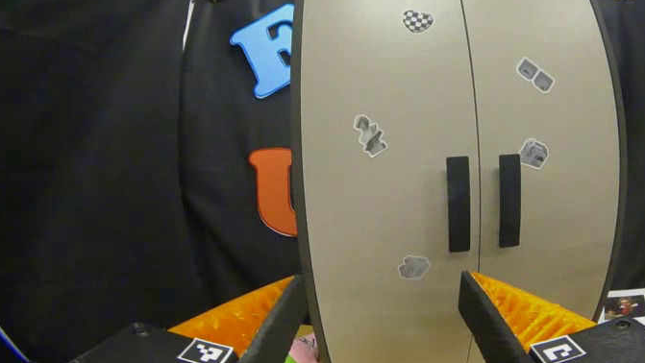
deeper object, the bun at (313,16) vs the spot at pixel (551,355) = no bun in this image
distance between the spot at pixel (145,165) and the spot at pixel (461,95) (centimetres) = 86.5
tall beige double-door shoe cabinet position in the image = (390,84)
